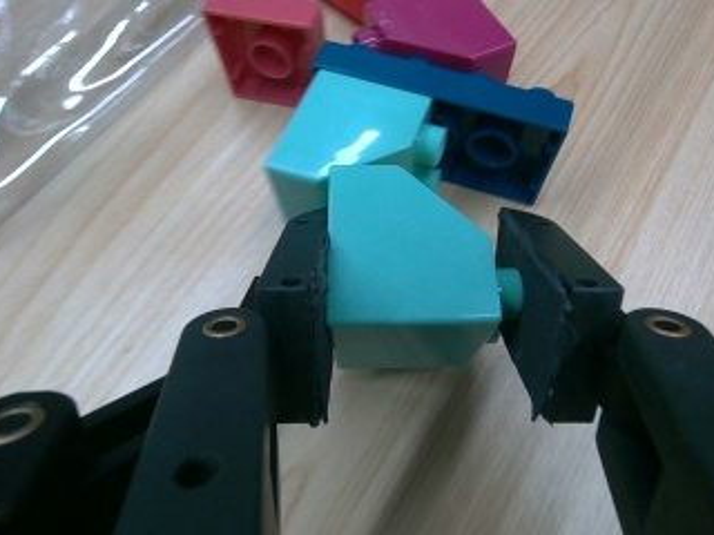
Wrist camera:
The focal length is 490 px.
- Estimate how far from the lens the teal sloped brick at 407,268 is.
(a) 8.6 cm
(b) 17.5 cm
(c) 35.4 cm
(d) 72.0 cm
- (a)
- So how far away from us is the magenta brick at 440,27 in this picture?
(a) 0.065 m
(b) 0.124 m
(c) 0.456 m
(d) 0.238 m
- (b)
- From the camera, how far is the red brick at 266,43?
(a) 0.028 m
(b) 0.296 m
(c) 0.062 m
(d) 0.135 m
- (d)
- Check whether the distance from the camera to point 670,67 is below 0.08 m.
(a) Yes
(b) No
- (b)
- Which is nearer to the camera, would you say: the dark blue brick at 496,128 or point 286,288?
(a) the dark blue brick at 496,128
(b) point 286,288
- (b)
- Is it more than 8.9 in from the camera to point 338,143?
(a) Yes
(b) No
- (b)
